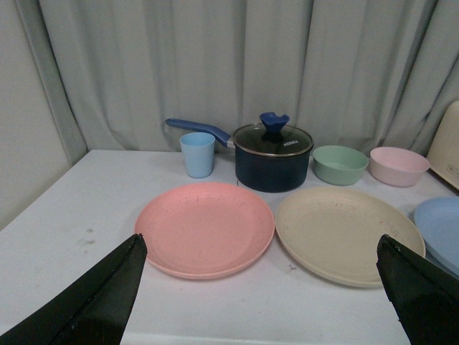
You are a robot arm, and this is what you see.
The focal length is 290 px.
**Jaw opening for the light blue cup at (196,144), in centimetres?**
That'd be about 6.2 cm.

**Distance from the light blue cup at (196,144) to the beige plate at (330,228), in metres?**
Approximately 0.337 m.

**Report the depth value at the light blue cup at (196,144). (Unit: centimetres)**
Close to 65.0 cm.

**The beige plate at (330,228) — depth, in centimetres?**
Its depth is about 48.6 cm.

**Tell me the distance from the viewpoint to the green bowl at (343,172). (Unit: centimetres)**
That's 58.7 cm.

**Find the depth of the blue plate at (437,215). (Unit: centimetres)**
It's roughly 51.7 cm from the lens.

